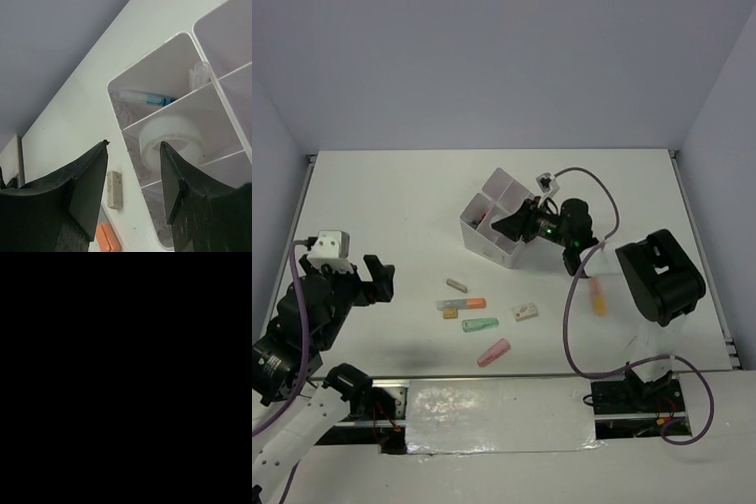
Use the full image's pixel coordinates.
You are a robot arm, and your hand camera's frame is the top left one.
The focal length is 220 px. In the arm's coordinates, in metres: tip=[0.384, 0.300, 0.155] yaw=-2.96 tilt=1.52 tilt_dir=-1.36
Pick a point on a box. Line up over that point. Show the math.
Box: pixel (224, 94)
Spot straight below the gripper: (212, 195)
Gap right in the image ≈ 0.063 m
Gap up in the image ≈ 0.032 m
Image right, in the arm's axes = (cos(yaw), sin(yaw)) = (cos(-2.96), sin(-2.96)) = (-0.984, -0.181)
Image up, in the arm's axes = (-sin(yaw), cos(yaw)) = (0.181, -0.984)
Move = gap right * image right + gap up * image up = 0.063 * (-0.984, -0.181) + 0.032 * (0.181, -0.984) = (-0.056, -0.043) m
New position = tip + move = (0.384, 0.300) + (-0.056, -0.043) = (0.328, 0.257) m
Length of the move = sqrt((-0.056)^2 + (-0.043)^2) = 0.071 m
Lined up before the move (within 0.02 m)? 0.071 >= 0.02, so no
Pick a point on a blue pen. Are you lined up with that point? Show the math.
Blue pen: pixel (145, 98)
Spot straight below the gripper: (212, 195)
Gap right in the image ≈ -0.014 m
Gap up in the image ≈ 0.079 m
Image right, in the arm's axes = (cos(yaw), sin(yaw)) = (cos(-2.96), sin(-2.96)) = (-0.984, -0.181)
Image up, in the arm's axes = (-sin(yaw), cos(yaw)) = (0.181, -0.984)
Move = gap right * image right + gap up * image up = -0.014 * (-0.984, -0.181) + 0.079 * (0.181, -0.984) = (0.028, -0.075) m
New position = tip + move = (0.384, 0.300) + (0.028, -0.075) = (0.412, 0.225) m
Length of the move = sqrt(0.028^2 + (-0.075)^2) = 0.080 m
Lined up (within 0.02 m)? 0.080 >= 0.02, so no
